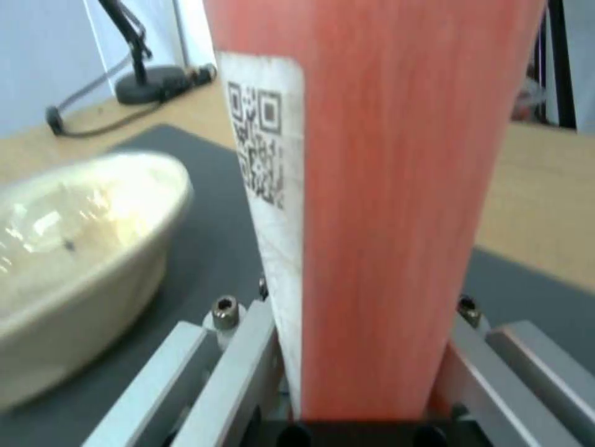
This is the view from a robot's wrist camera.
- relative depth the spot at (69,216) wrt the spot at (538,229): -4.1 centimeters
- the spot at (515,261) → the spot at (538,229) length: 7.3 centimeters
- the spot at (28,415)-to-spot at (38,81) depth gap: 70.4 centimeters
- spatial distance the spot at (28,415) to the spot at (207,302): 11.0 centimeters
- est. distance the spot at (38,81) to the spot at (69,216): 91.3 centimeters
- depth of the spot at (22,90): 85.1 centimeters
